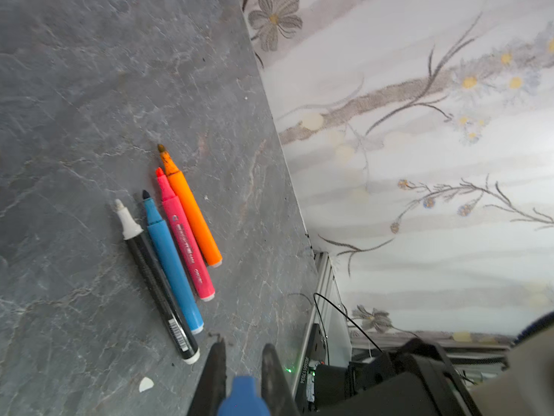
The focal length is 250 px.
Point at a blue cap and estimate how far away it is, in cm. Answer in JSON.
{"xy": [242, 405], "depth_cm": 6.3}
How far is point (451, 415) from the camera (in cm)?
11.4
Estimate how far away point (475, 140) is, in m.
0.46
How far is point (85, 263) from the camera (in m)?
0.16
